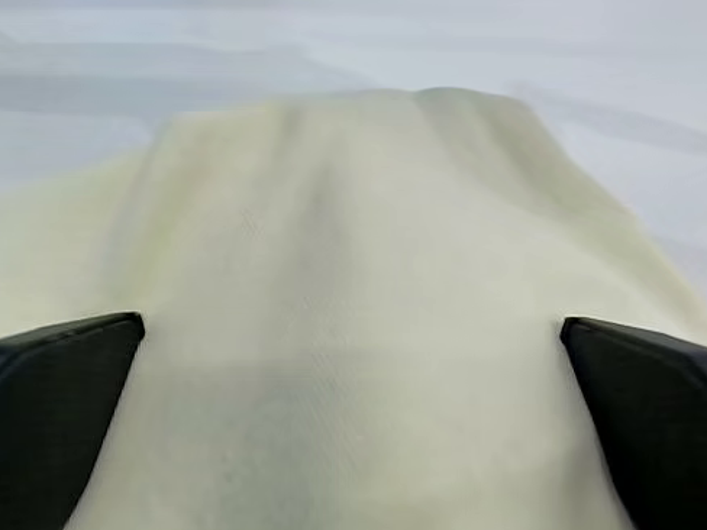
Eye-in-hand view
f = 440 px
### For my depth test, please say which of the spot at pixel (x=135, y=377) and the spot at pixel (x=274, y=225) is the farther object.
the spot at pixel (x=274, y=225)

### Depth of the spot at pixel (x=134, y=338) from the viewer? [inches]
4in

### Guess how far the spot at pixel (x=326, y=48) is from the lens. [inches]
10in

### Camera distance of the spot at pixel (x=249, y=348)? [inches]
4in

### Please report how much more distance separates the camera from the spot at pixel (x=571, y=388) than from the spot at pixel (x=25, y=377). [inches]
1in

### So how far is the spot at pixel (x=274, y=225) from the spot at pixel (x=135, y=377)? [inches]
2in

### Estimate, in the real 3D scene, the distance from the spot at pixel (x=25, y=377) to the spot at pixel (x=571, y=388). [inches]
4in

